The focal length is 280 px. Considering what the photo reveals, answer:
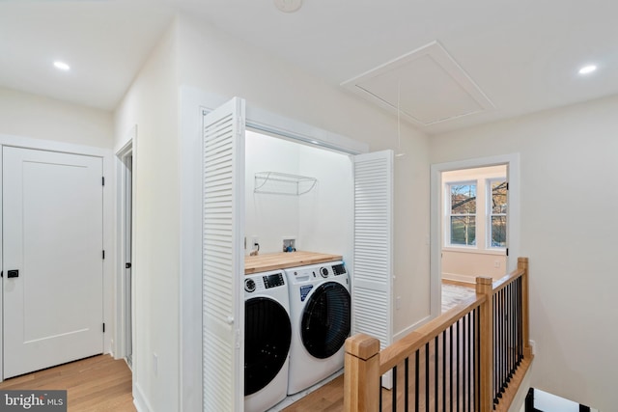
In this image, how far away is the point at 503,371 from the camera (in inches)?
94.2

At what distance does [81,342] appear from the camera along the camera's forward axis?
288 centimetres

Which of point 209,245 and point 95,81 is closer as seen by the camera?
point 209,245

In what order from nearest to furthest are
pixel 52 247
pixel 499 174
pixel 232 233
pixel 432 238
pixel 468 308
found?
1. pixel 232 233
2. pixel 468 308
3. pixel 52 247
4. pixel 432 238
5. pixel 499 174

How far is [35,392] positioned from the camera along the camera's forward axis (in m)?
2.33

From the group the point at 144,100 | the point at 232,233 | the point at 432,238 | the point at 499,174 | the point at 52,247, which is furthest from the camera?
the point at 499,174

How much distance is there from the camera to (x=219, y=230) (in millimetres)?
1510

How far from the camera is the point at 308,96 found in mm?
2291

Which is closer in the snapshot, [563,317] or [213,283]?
[213,283]

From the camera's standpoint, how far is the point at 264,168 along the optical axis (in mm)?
3041

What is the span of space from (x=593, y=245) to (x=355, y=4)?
3079 millimetres

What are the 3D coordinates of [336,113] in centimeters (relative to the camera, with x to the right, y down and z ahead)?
(25, -83, 253)

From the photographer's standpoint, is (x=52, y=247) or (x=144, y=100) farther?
(x=52, y=247)

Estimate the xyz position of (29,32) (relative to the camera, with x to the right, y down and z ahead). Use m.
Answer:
(-1.75, -1.09, 1.77)

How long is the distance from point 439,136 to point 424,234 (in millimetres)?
1340

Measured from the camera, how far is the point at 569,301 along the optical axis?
9.21 ft

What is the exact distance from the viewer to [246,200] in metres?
2.90

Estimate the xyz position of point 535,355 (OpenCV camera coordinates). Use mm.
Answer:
(2387, 1578, 2980)

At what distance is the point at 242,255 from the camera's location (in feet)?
4.61

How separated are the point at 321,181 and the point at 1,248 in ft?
9.78

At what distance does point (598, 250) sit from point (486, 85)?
190cm

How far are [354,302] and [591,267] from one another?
7.53 ft

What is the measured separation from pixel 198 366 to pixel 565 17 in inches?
114
